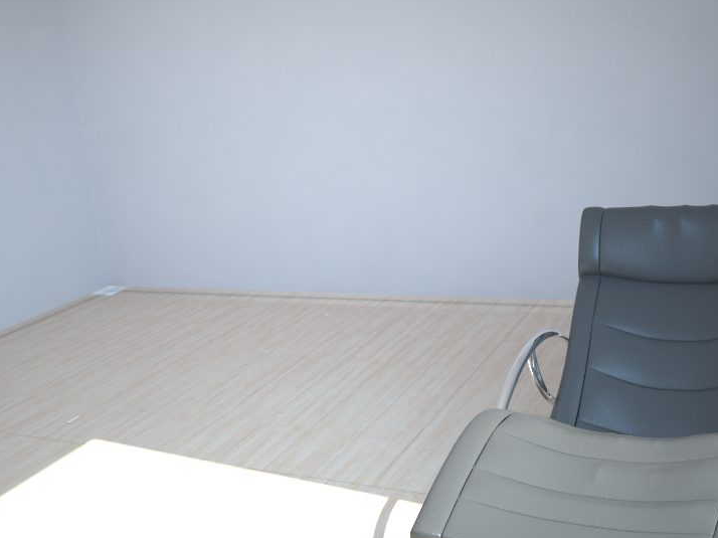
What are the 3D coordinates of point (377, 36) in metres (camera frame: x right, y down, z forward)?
(0.11, -1.43, 5.42)

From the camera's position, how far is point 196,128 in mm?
6202

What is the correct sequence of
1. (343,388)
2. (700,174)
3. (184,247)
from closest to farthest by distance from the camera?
1. (343,388)
2. (700,174)
3. (184,247)

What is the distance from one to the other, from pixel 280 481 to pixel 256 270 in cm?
286

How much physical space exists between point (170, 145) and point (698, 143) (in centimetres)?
354

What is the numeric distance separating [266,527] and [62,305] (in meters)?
3.82

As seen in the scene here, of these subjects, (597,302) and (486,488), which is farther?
(597,302)

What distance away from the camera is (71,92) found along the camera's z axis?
6553 millimetres

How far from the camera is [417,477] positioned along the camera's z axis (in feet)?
11.5

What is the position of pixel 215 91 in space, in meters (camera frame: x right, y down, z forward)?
(-0.98, -1.22, 6.05)

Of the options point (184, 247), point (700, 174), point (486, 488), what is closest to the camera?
point (486, 488)

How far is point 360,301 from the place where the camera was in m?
5.94

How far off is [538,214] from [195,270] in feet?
8.56

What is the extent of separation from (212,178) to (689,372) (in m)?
4.06

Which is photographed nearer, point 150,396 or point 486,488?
point 486,488

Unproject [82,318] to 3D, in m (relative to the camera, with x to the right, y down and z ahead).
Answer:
(-1.95, 0.35, 6.27)

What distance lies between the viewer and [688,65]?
15.4 feet

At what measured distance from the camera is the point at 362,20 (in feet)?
17.8

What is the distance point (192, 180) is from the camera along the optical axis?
634 cm

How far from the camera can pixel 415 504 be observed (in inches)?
130

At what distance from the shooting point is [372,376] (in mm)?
4588

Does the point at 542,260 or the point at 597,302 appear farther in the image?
the point at 542,260

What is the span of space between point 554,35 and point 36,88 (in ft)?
11.9
